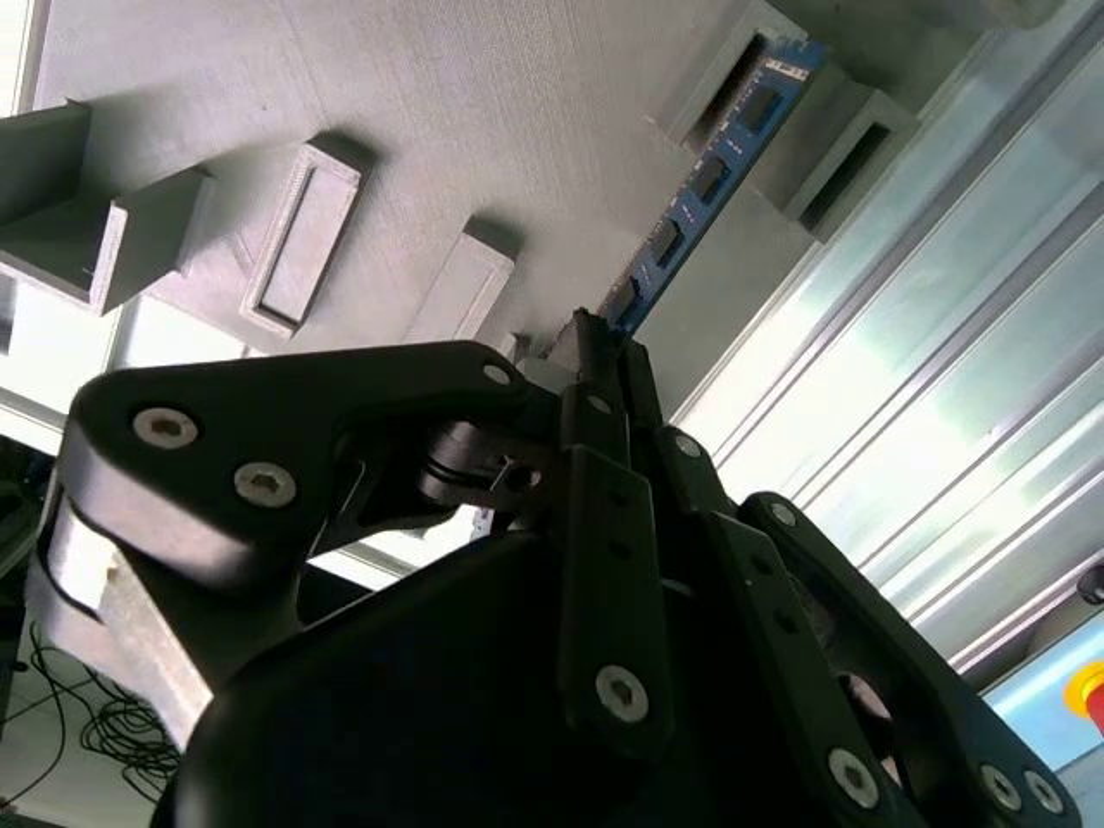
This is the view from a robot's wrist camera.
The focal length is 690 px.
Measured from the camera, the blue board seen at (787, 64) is 14.3 cm away.
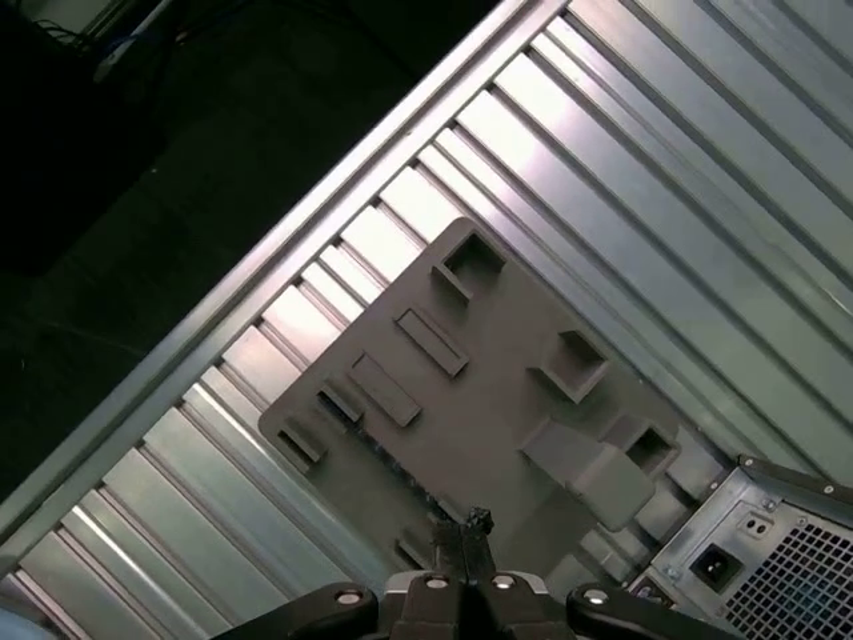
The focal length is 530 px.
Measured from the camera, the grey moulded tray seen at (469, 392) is 36.5 cm away.
